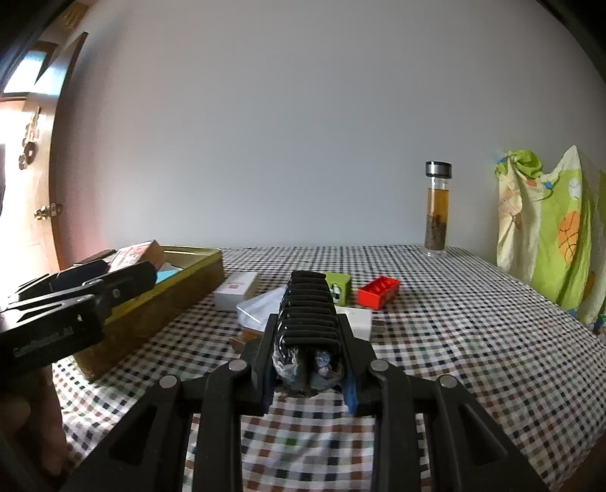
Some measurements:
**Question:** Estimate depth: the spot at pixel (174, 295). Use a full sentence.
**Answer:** The range from the camera to the spot at pixel (174, 295) is 25.2 centimeters.

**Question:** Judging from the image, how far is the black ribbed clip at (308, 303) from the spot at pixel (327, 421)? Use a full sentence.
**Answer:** As the crow flies, the black ribbed clip at (308, 303) to the spot at pixel (327, 421) is 9.2 centimeters.

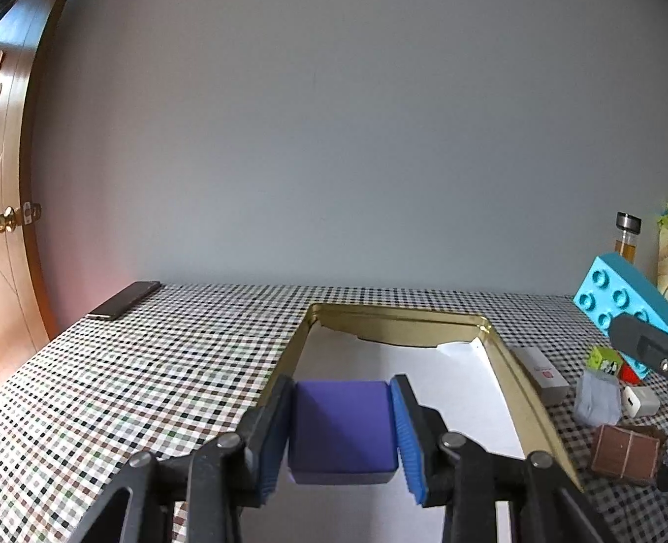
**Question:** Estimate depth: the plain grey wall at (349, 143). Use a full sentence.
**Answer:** The range from the camera to the plain grey wall at (349, 143) is 48.1 centimeters.

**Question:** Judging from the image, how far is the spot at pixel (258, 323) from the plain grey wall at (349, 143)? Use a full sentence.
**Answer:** As the crow flies, the spot at pixel (258, 323) to the plain grey wall at (349, 143) is 32.8 centimeters.

